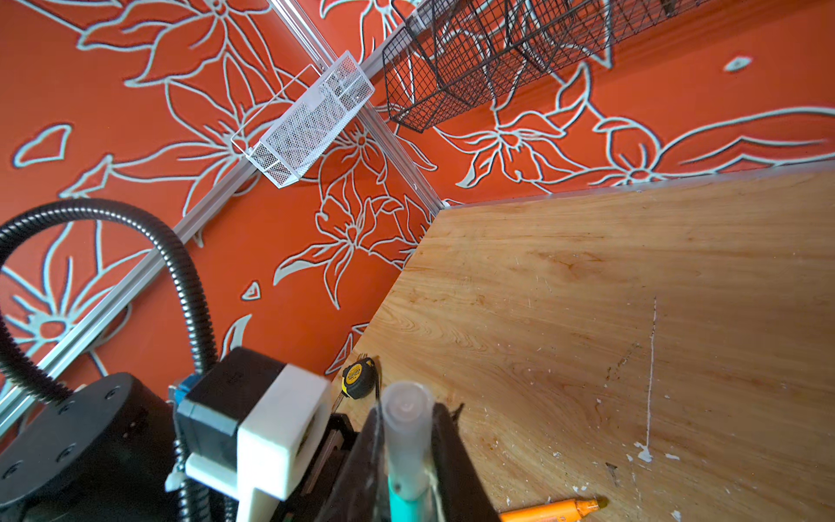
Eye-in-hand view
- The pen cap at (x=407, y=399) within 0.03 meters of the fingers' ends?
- yes
